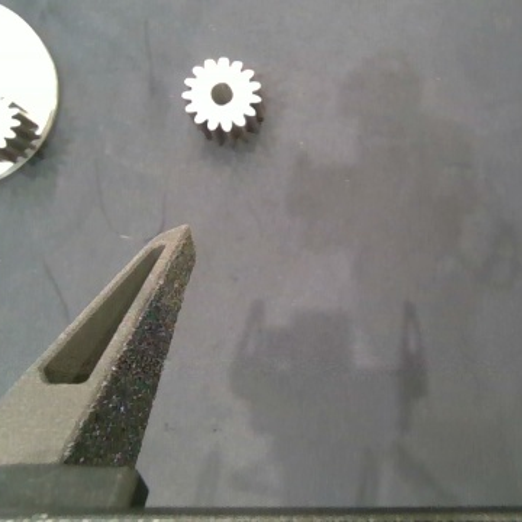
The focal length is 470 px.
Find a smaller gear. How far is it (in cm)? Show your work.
Position in the image: (225, 99)
Endpoints: (210, 60), (236, 138)
Size in pixels = sqrt((236 - 210)^2 + (138 - 60)^2) = 82 px
True size ≈ 5.2 cm
Distance = focal length * true size / size in pixels = 470 * 5.2 / 82 = 29.8 cm
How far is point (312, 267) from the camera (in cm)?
33.0
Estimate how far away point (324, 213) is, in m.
0.333
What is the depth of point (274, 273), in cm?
32.8
